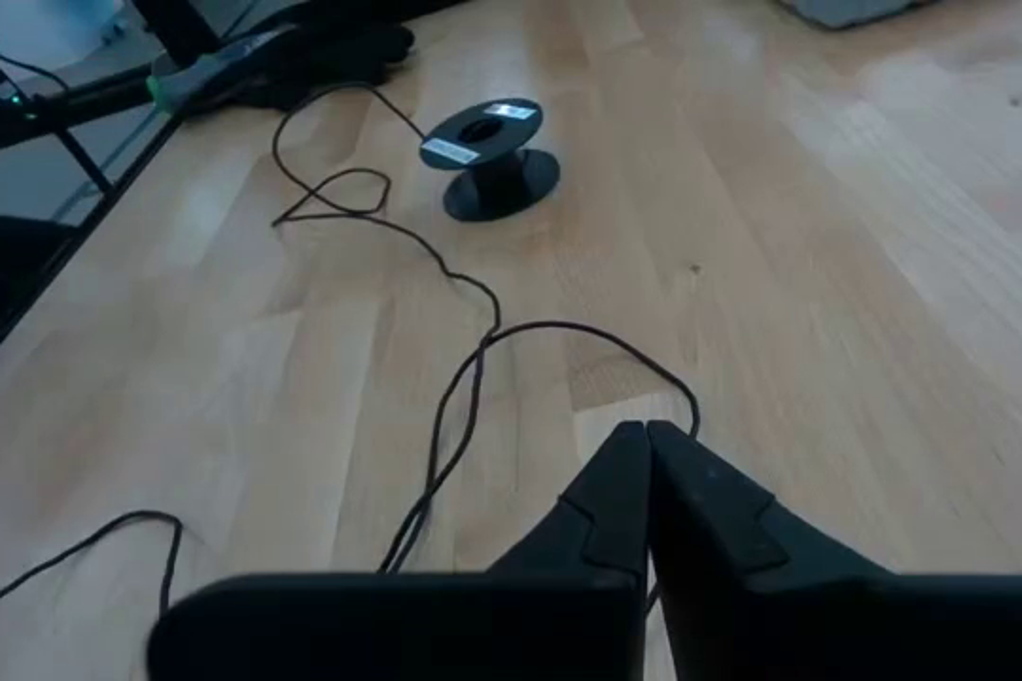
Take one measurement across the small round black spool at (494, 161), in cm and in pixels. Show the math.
Real size ≈ 6.2 cm
Endpoints: (469, 108), (517, 210)
Apparent size = √((517 - 469)² + (210 - 108)²) = 113 px
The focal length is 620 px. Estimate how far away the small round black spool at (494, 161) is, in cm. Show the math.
Depth = focal length × real size / apparent size = 620 × 6.2 / 113 = 34.0 cm
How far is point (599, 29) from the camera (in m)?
0.47
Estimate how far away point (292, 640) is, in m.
0.04
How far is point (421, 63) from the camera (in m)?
0.51
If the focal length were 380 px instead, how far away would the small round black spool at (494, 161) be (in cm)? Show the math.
Depth = focal length × real size / apparent size = 380 × 6.2 / 113 = 20.8 cm
